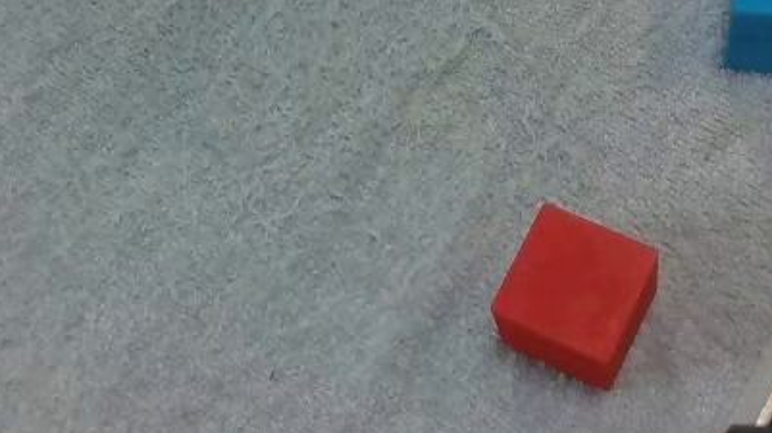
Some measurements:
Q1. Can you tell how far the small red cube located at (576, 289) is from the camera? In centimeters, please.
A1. 35.3 cm

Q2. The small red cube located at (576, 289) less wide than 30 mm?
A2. Nope

